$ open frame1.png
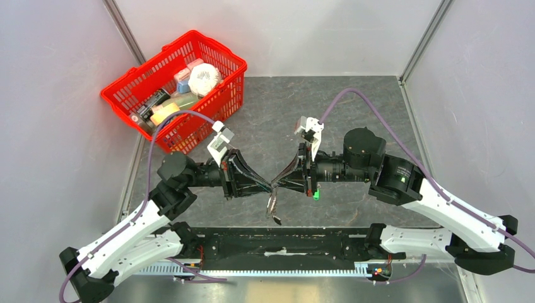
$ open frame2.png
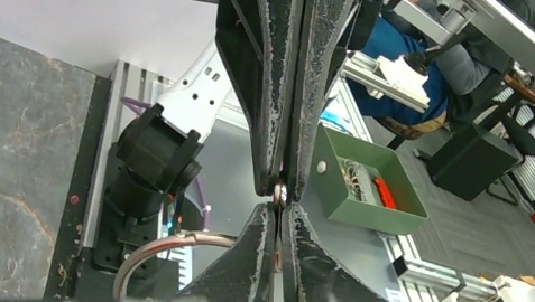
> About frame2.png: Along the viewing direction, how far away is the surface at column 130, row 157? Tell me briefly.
It's roughly 50.7 cm from the lens.
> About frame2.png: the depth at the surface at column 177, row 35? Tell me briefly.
The surface at column 177, row 35 sits about 78.7 cm away.
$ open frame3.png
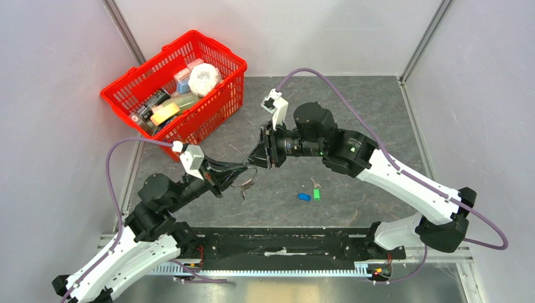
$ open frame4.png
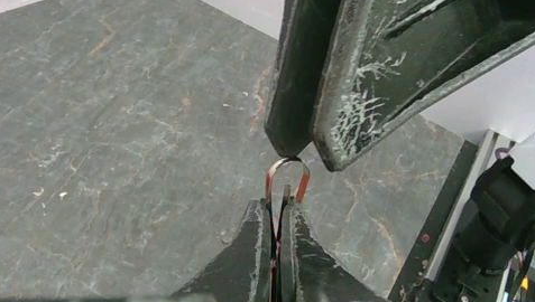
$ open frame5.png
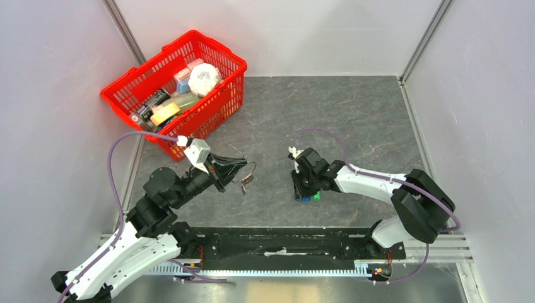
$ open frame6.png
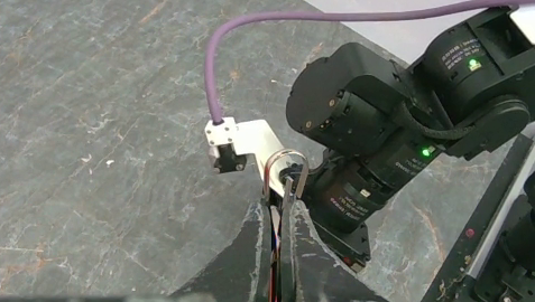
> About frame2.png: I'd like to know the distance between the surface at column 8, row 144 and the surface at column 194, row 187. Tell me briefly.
The distance is about 24.0 cm.
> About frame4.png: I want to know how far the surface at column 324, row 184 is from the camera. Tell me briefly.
That's 63.6 cm.
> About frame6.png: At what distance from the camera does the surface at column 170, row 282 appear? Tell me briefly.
The depth is 46.0 cm.
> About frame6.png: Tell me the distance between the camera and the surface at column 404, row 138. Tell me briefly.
Estimated at 32.0 cm.
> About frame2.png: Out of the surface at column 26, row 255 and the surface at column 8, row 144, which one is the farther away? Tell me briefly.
The surface at column 8, row 144 is deeper.
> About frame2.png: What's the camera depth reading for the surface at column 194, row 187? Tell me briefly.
That's 69.3 cm.
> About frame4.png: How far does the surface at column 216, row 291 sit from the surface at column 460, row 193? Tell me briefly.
I'd say 65.8 cm.
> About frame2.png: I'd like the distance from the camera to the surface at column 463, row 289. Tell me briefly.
I'd say 84.8 cm.
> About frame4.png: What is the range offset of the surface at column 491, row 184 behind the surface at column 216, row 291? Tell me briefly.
by 42.3 cm
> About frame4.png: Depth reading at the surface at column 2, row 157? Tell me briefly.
I'd say 55.4 cm.
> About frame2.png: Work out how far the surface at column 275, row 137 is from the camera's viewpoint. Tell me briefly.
It's roughly 13.4 cm from the lens.
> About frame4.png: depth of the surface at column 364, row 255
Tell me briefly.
The depth is 56.1 cm.
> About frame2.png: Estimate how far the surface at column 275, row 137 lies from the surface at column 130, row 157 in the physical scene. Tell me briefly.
Approximately 40.0 cm.
